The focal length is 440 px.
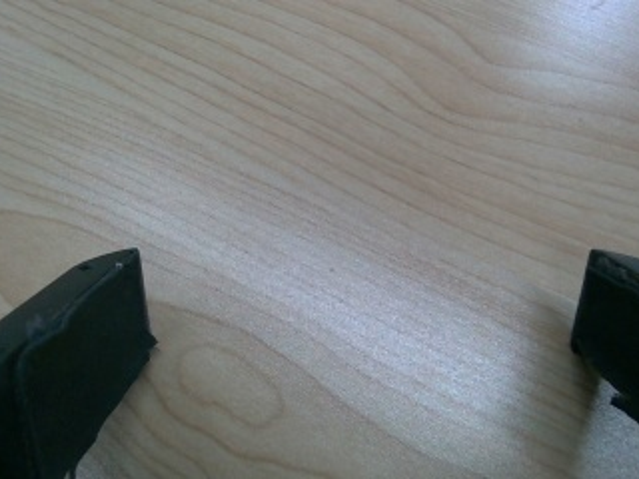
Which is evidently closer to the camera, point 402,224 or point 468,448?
point 468,448

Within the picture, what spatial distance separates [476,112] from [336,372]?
0.084m

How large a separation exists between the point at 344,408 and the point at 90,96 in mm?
114

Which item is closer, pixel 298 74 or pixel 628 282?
pixel 628 282

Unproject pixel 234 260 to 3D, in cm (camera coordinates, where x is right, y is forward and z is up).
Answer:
(-2.1, 10.5, -0.5)

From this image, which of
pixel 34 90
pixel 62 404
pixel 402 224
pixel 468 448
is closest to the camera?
pixel 62 404

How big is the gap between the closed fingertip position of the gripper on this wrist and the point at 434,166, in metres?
0.034

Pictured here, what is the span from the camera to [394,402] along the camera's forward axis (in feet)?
0.299

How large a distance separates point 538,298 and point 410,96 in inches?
2.64

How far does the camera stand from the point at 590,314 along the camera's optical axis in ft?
0.259

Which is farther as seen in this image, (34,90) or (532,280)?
(34,90)

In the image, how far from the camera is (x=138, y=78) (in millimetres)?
132

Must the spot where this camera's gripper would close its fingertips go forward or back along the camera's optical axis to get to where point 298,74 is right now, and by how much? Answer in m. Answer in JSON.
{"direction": "forward", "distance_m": 0.020}

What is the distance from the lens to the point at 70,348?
62mm

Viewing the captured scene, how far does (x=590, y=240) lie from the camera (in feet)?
0.353

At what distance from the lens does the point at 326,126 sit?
0.123 metres

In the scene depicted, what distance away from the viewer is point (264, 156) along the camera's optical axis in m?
0.119

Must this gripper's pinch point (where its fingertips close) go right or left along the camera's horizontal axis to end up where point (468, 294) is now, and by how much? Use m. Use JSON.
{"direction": "right", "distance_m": 0.026}

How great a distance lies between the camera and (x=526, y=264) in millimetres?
105

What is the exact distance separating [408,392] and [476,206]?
5.0 cm

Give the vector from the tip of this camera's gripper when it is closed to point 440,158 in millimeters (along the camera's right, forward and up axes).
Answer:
(24, 6, 29)

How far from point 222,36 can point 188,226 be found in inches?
2.74

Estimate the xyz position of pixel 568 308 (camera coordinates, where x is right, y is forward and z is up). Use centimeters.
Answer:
(5.8, 10.0, -1.6)

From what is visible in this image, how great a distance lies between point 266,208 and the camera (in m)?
0.112

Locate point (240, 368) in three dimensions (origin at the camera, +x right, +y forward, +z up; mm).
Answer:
(-17, 94, -28)

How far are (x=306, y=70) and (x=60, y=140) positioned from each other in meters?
0.074

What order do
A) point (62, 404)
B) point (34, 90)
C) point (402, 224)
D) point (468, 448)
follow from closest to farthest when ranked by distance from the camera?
point (62, 404), point (468, 448), point (402, 224), point (34, 90)
